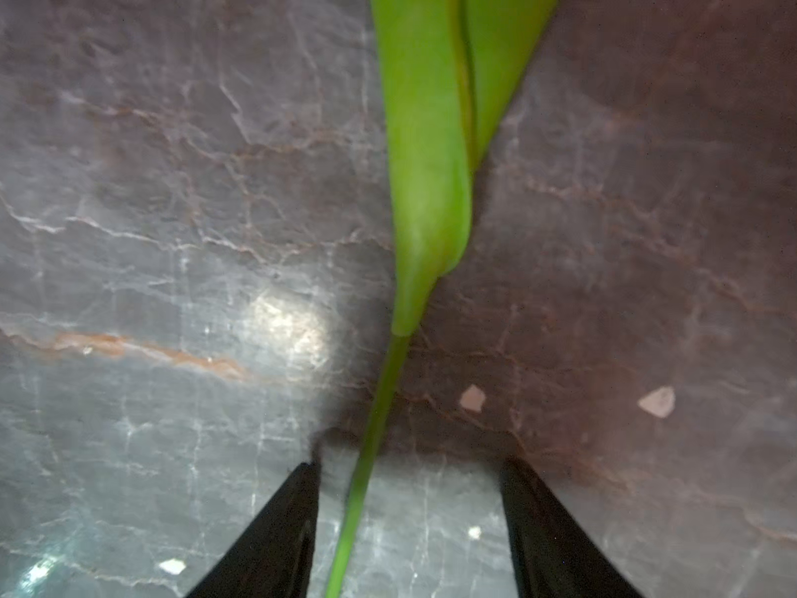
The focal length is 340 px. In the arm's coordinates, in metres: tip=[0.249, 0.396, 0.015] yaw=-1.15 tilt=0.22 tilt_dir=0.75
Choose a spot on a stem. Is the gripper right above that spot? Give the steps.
Stem: at (374, 439)
Spot straight below the gripper: (409, 475)
Offset right in the image ≈ -0.010 m
Offset up in the image ≈ 0.011 m
Image right, in the arm's axes = (cos(yaw), sin(yaw)) = (cos(-1.15), sin(-1.15)) = (0.408, -0.913)
Image up, in the arm's axes = (-sin(yaw), cos(yaw)) = (0.913, 0.408)
Move = offset right * image right + offset up * image up = -0.010 * (0.408, -0.913) + 0.011 * (0.913, 0.408) = (0.006, 0.014) m
New position = tip + move = (0.249, 0.396) + (0.006, 0.014) = (0.255, 0.410) m
Distance to move = sqrt(0.006^2 + 0.014^2) = 0.015 m
Lined up (within 0.02 m)? 0.015 < 0.02, so yes
